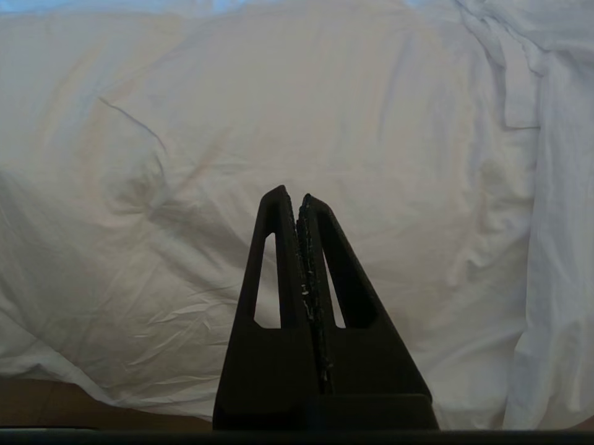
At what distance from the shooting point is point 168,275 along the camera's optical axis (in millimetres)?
379

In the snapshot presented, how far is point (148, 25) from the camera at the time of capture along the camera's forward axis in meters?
0.475

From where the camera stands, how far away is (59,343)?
1.332 feet

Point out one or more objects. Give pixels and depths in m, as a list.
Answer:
- duvet [180, 185]: 0.358 m

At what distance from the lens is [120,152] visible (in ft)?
1.201

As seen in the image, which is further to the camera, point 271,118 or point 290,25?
point 290,25

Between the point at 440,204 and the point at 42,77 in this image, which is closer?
the point at 440,204

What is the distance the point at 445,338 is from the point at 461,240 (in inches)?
3.75

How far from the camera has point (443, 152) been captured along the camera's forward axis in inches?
14.36

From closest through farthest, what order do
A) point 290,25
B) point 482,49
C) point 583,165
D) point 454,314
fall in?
point 583,165 → point 454,314 → point 482,49 → point 290,25

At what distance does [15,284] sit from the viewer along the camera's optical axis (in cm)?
37.7

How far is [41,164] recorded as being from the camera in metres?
0.352

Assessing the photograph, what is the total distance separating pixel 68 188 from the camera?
35.4 centimetres

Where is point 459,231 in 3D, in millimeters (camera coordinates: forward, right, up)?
(356, 140, -8)

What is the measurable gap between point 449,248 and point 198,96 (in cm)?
27.7

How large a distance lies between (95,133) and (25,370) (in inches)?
11.98

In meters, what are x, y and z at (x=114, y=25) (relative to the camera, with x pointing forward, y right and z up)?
(0.465, -0.221, 0.239)

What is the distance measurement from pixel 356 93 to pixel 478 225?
0.557 ft
